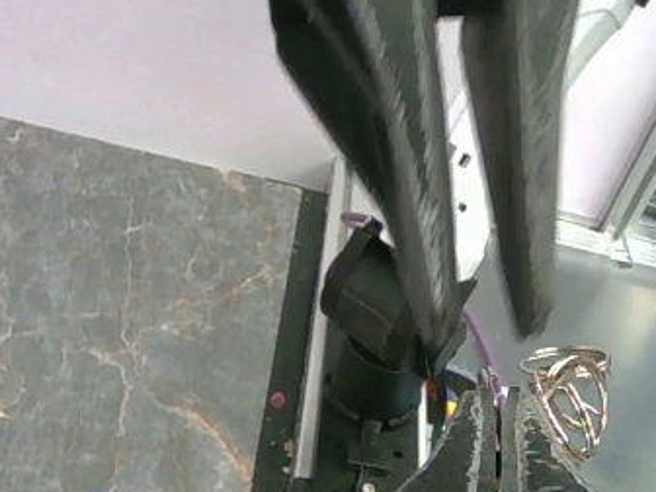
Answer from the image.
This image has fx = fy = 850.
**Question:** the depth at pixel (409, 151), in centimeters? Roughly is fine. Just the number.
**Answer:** 13

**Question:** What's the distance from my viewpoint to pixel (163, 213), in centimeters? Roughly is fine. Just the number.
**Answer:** 73

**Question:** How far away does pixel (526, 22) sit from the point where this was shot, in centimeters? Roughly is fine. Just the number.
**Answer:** 13

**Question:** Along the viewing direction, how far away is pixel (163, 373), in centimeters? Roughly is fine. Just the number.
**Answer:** 60

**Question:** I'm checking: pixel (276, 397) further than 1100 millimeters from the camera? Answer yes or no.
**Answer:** No.

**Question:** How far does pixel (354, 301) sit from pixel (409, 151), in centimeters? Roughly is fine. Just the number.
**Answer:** 38

